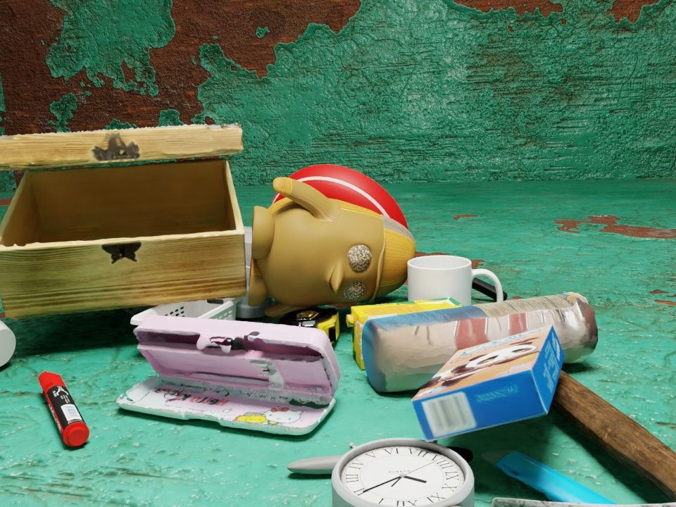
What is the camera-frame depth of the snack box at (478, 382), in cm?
49.4
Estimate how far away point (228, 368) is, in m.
0.545
